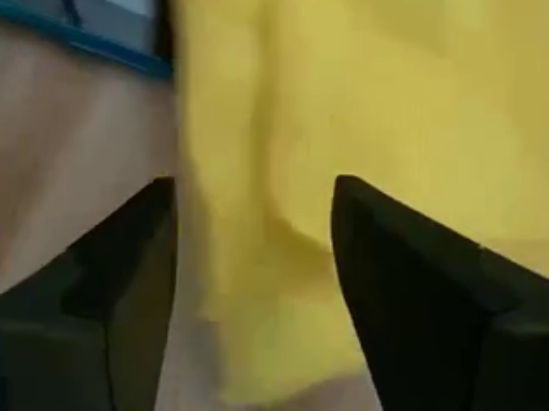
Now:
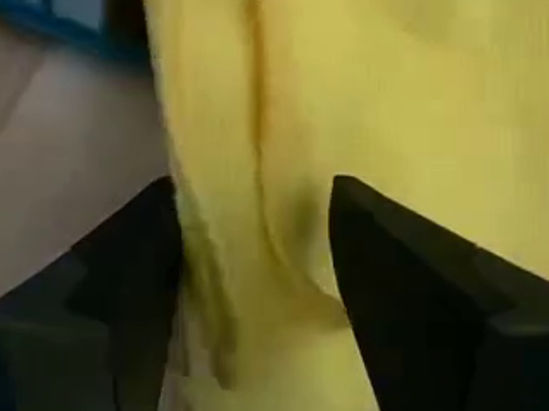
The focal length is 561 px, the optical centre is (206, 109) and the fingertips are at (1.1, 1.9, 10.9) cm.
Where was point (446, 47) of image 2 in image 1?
[438, 52]
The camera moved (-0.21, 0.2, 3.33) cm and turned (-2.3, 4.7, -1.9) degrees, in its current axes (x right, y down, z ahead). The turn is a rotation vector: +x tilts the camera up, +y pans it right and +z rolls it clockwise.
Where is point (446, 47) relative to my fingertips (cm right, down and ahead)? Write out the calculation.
Same point in image 1: (438, 52)
Lens distortion: small
Corrected for the turn = (438, 52) rotated by (2.3, -4.7, 1.9) degrees = (389, 38)
Parallax in x = 389 - 446 = -57 px
Pixels from centre = 389 - 206 = 183 px
Depth = (focal length * move right - pixels from centre * move ahead) / parallax = (561 * (-0.21) - 183 * 3.33) / (-57) = (-117.81 - 609.39) / (-57) = -727.2 / (-57) = 12.8 cm
Right of the camera = (x - centre x) * depth / focal length = (446 - 206) * 12.8 / 561 = 5.5 cm
Down from the camera = (y - centre y) * depth / focal length = (47 - 109) * 12.8 / 561 = -1.4 cm
From the fingertips = (right, down, depth) - fingertips = (5.5, -1.4, 12.8) - (1.1, 1.9, 10.9) = (4.4, -3.3, 1.9) cm
Would closing now pinch that exact spot? no
